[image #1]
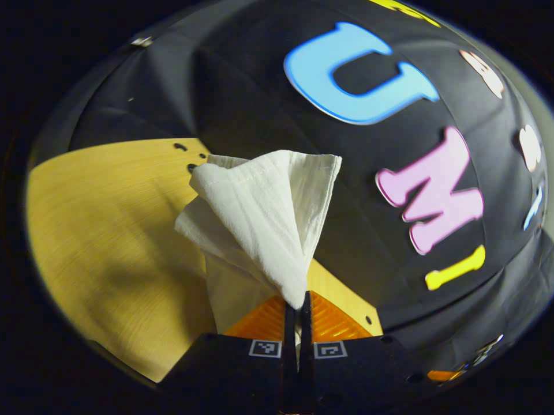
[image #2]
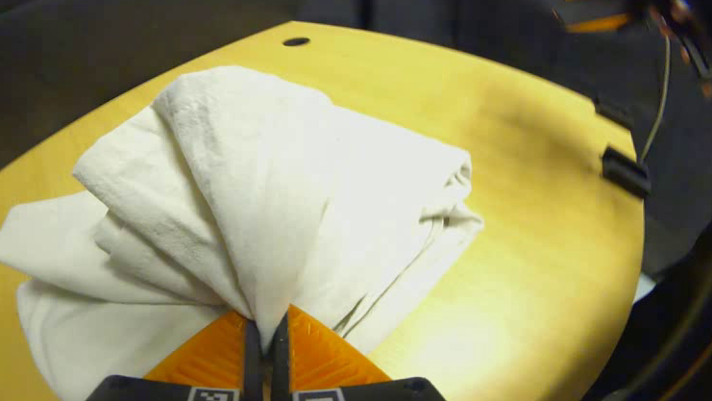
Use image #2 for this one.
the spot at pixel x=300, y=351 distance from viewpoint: 0.094 m.
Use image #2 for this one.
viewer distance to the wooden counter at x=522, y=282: 0.190 m.
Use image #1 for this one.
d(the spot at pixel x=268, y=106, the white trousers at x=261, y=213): 0.375 m.
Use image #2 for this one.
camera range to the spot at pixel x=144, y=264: 0.103 m.
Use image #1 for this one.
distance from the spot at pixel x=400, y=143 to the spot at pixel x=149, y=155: 0.566 m.
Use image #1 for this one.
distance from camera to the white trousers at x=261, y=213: 0.121 m.
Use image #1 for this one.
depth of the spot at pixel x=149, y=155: 0.338 m.
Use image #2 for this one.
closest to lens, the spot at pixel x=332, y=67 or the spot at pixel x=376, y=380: The spot at pixel x=376, y=380.
